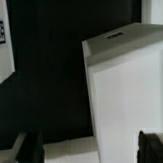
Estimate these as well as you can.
Range to the tag located at (1,31)?
Options: 0.019 meters | 0.086 meters | 0.184 meters | 0.040 meters
Answer:
0.184 meters
Looking at this photo, what's the depth of the surface at (9,47)?
Options: 0.145 meters | 0.203 meters | 0.103 meters | 0.285 meters
Answer:
0.203 meters
What is the depth value of the surface at (132,102)?
Options: 0.224 meters | 0.128 meters
Answer:
0.128 meters
Camera-to-case located at (124,87) range?
Options: 0.063 meters | 0.125 meters | 0.248 meters
Answer:
0.125 meters
How far into the scene is the surface at (121,106), counting from the camera?
Options: 0.246 meters | 0.066 meters | 0.128 meters | 0.474 meters
Answer:
0.128 meters
How much greater is the camera distance to the surface at (145,9) than to the surface at (158,114)?
Options: 0.023 meters | 0.064 meters | 0.032 meters | 0.045 meters
Answer:
0.064 meters
Depth-wise, which is further back, the surface at (130,108) or the surface at (81,65)?
Options: the surface at (81,65) | the surface at (130,108)
Answer:
the surface at (81,65)
I'd like to know the distance between the case located at (124,87) and the tag located at (1,31).
Options: 0.190 meters | 0.373 meters
Answer:
0.190 meters
